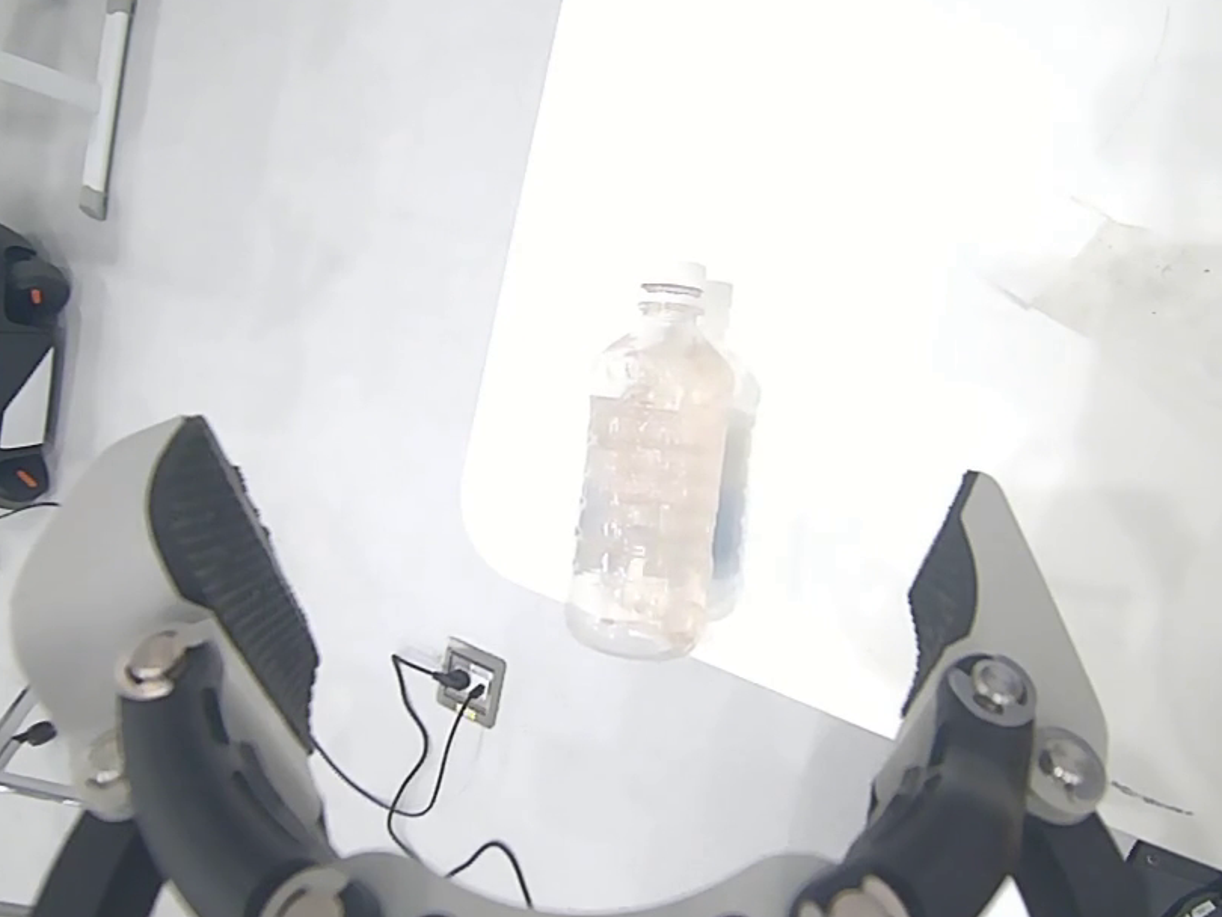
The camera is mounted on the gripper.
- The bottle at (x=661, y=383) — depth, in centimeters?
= 34.2
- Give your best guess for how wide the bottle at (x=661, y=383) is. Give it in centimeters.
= 6.3
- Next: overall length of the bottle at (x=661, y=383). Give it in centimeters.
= 18.4
